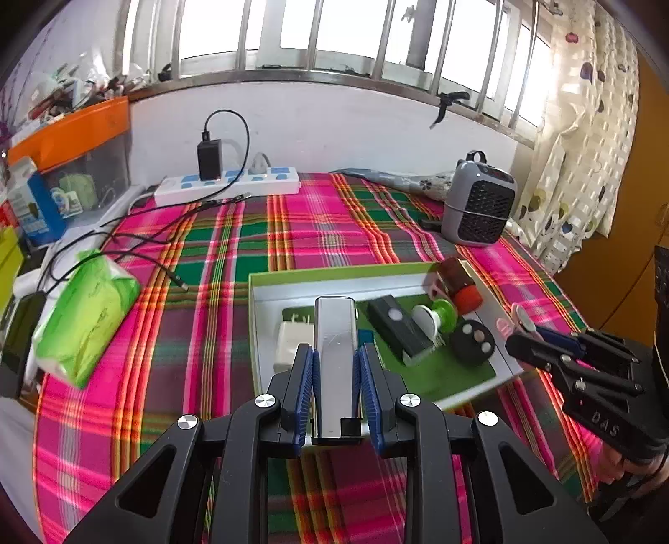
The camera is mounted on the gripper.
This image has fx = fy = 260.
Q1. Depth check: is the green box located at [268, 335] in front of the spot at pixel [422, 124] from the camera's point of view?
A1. Yes

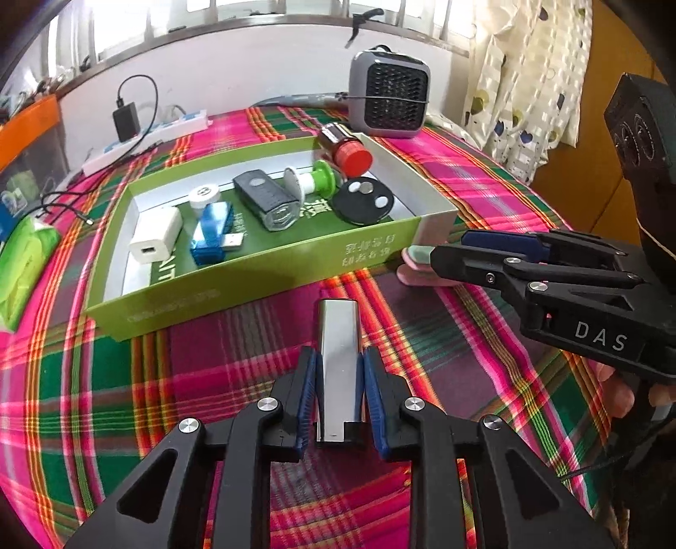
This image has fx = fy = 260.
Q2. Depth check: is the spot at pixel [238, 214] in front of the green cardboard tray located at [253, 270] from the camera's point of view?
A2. No

